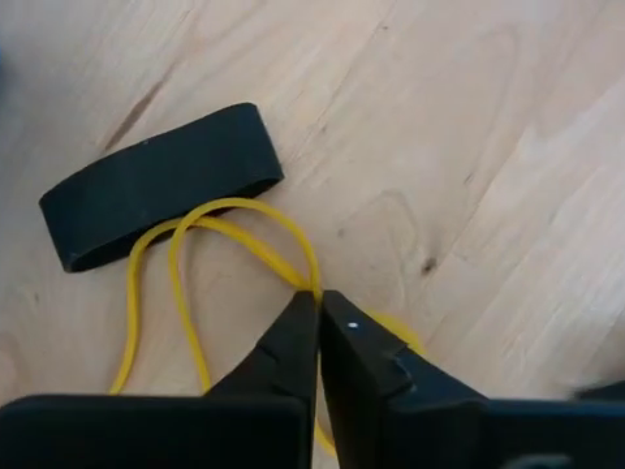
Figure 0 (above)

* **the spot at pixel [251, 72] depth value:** 99 millimeters
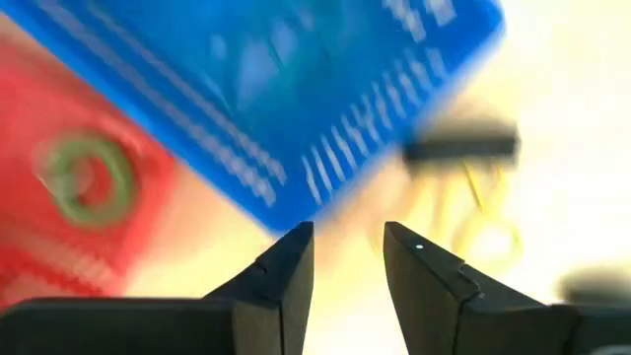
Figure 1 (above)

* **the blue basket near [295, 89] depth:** 162 millimeters
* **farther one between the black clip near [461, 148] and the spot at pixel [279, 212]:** the black clip near [461, 148]
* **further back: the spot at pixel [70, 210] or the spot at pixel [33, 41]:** the spot at pixel [70, 210]
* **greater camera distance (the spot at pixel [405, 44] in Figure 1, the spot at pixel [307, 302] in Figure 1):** the spot at pixel [405, 44] in Figure 1
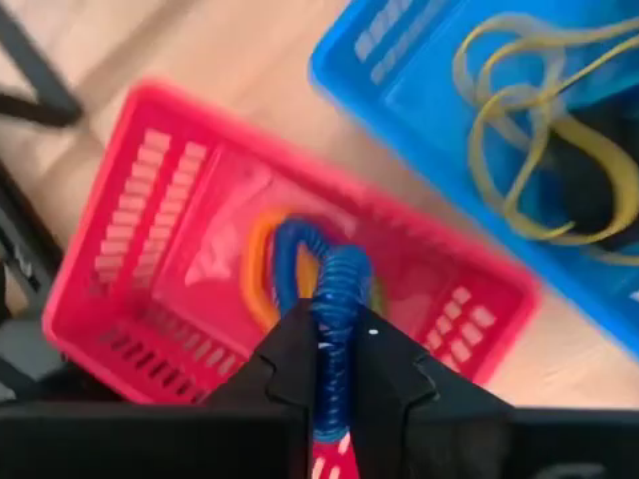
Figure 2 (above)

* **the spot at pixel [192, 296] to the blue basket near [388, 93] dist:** 133 millimeters
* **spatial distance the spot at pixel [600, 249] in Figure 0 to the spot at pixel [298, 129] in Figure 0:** 75 millimeters
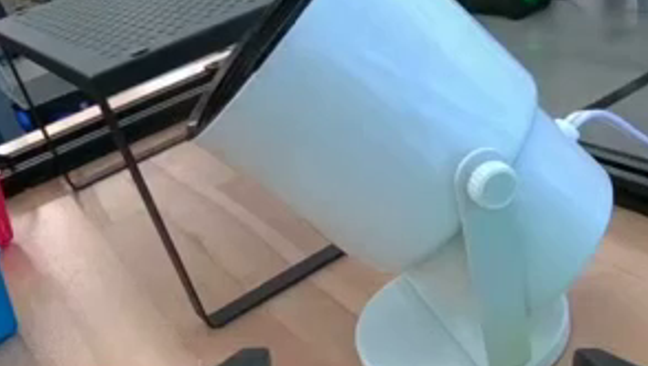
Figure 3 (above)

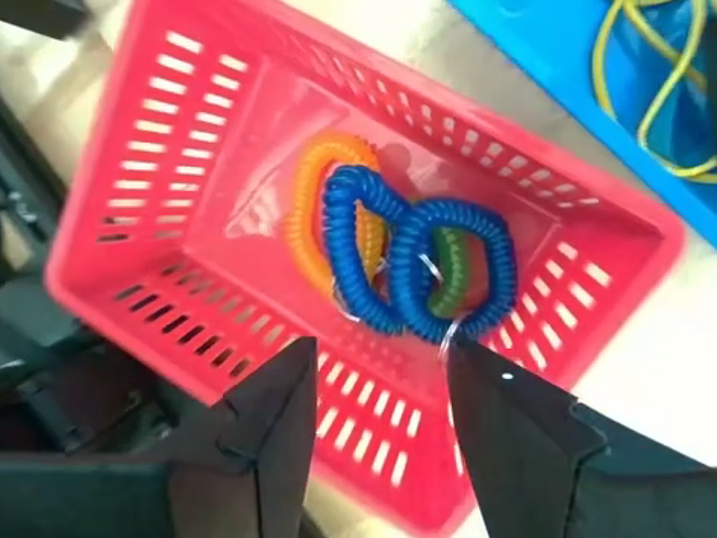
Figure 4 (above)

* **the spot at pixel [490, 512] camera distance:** 85 millimeters
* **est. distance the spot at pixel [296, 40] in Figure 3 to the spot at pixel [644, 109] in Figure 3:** 2236 millimeters
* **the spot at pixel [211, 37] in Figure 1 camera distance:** 154 millimeters
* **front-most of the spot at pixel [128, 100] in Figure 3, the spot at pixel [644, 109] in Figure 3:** the spot at pixel [128, 100] in Figure 3
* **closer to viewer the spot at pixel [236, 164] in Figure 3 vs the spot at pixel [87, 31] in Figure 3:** the spot at pixel [236, 164] in Figure 3
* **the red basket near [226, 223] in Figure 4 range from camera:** 200 millimeters
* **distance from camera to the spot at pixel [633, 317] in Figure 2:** 155 millimeters
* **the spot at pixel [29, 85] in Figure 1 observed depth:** 161 millimeters
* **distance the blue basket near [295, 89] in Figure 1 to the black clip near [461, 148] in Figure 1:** 91 millimeters
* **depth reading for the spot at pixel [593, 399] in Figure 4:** 184 millimeters
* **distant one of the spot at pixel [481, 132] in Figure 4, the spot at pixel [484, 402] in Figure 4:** the spot at pixel [481, 132] in Figure 4
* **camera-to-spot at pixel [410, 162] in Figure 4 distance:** 180 millimeters
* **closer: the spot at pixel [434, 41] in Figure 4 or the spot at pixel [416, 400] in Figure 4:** the spot at pixel [434, 41] in Figure 4
